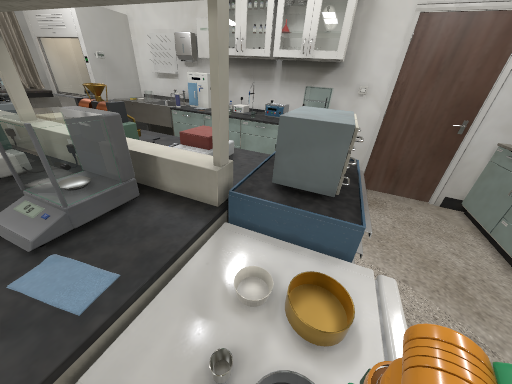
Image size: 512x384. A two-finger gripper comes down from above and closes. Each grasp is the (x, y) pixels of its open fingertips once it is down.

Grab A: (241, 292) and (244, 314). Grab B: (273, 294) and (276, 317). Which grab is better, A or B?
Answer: A

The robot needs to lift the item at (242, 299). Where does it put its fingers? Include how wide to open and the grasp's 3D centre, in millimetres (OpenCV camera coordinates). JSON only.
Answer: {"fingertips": [[252, 316], [254, 296]], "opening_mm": 49, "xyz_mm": [-6, 271, 485]}

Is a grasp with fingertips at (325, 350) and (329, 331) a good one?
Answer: Yes

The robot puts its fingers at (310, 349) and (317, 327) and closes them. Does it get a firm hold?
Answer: Yes

